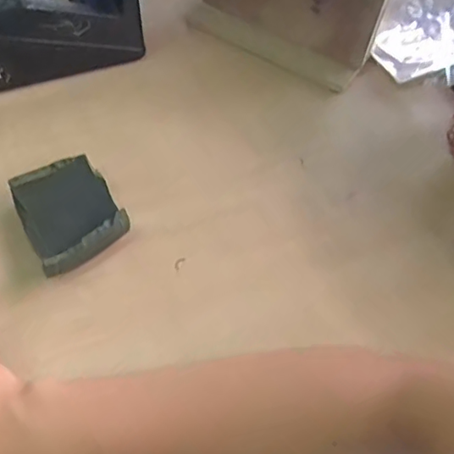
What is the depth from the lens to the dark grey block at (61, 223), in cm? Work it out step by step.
Edges: (41, 167), (87, 261)
Real size parallel to the image plane ≈ 8.1 cm
Apparent size = √((87 - 41)² + (261 - 167)²) = 105 px
Focal length ≈ 580 px
Depth = focal length · real size / apparent size = 580 · 8.1 / 105 = 44.7 cm
